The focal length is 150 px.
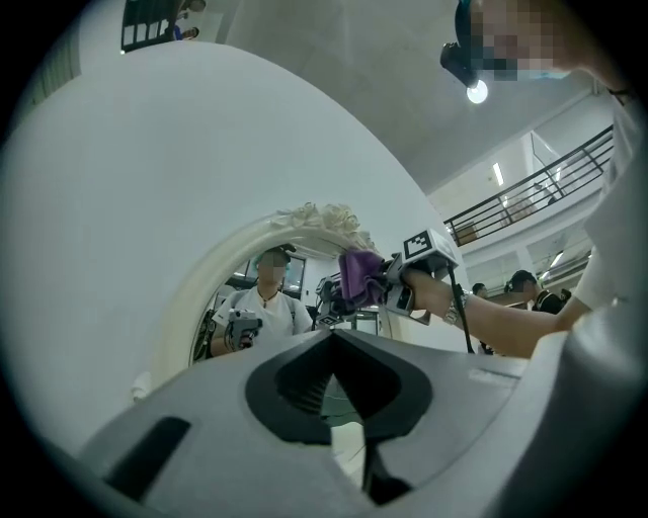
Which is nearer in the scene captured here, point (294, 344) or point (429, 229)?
point (294, 344)

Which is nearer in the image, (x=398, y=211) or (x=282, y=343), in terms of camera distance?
(x=282, y=343)

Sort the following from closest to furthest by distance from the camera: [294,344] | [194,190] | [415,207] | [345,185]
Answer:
[294,344], [194,190], [345,185], [415,207]

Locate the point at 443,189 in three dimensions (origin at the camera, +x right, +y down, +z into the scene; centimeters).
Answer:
(372.7, -216.2, 397.4)

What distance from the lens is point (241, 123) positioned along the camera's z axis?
32.7 cm

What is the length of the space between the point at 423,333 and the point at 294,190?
607 millimetres

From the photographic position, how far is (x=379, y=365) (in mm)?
64

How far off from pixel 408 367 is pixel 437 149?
5416 mm

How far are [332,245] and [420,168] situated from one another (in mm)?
5183

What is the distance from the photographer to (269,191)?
0.998 feet

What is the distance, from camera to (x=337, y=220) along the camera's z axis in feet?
1.162

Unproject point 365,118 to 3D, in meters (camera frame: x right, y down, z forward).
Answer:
(0.972, -3.585, 3.104)

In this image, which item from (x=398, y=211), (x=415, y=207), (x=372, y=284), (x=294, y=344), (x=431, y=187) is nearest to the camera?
(x=294, y=344)

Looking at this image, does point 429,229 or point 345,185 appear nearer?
point 429,229

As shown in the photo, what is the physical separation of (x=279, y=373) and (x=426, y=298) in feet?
0.839

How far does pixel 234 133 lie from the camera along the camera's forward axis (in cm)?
30.3

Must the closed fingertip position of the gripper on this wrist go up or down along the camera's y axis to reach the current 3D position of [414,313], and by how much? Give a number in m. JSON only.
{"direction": "down", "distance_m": 0.047}

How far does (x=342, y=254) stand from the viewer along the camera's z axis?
390mm

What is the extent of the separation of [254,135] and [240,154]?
0.364ft

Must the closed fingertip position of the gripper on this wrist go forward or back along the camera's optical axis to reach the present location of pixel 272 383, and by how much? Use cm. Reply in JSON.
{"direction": "back", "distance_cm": 6.0}

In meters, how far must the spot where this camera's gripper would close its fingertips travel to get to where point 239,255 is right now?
0.202

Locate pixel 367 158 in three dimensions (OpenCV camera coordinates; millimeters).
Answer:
(210, -524, 715)

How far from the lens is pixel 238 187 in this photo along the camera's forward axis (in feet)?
0.871

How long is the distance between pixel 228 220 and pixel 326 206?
0.695 feet

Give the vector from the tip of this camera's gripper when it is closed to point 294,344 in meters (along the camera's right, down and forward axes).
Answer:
(-0.028, 0.000, -0.025)

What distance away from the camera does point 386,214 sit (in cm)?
57.5

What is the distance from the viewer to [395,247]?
0.520 metres
